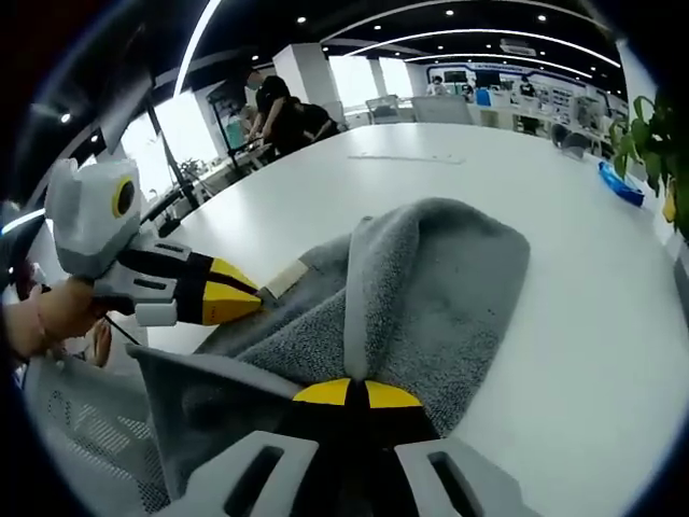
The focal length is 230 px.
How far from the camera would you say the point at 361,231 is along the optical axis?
0.192 m

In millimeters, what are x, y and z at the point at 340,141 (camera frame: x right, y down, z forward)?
(-49, -538, 821)

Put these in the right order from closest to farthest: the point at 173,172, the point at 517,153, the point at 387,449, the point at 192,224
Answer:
the point at 387,449
the point at 517,153
the point at 192,224
the point at 173,172

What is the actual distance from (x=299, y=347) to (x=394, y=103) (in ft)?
9.713

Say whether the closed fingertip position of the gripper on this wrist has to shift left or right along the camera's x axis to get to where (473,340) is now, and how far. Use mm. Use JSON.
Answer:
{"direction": "right", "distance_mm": 61}

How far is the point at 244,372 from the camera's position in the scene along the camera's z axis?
115 mm

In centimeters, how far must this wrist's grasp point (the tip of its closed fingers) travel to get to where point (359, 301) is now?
4.0

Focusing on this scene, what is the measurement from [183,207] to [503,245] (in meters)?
2.389

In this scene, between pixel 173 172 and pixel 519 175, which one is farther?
pixel 173 172

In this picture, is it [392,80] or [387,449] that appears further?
[392,80]

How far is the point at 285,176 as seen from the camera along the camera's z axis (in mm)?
571

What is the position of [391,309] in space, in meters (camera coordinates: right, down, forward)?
(0.024, 0.022, 0.136)

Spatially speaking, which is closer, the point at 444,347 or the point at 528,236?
the point at 444,347

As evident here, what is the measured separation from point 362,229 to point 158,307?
0.167 m

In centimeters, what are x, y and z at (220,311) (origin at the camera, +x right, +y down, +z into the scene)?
(-9.0, 2.7, 13.5)

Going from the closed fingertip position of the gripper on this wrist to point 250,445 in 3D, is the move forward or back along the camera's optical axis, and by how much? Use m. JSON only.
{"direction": "back", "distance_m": 0.080}

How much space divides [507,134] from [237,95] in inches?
75.60

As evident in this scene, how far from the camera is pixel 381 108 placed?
2.275 metres

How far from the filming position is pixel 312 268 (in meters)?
0.191

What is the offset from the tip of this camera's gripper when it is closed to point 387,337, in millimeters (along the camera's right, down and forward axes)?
(8, -18, -2)

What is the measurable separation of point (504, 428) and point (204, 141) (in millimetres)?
3978

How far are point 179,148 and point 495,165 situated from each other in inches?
149.27

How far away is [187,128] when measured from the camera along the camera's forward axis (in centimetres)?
223.6

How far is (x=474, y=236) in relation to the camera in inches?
6.69

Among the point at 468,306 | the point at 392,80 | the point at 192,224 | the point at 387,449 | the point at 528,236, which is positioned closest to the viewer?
the point at 387,449

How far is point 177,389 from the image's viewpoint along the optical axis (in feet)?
0.369

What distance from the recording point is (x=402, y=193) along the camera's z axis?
31.3cm
